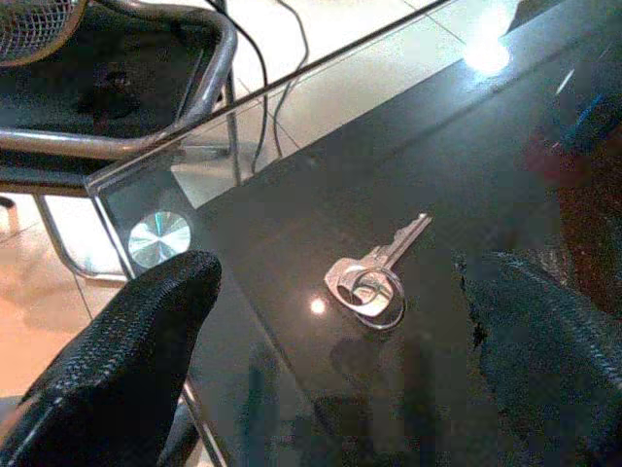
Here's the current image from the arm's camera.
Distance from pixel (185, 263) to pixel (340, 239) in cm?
11.8
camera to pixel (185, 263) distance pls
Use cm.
9.1
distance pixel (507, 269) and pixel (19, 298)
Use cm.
91.2
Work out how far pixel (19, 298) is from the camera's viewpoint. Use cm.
75.8
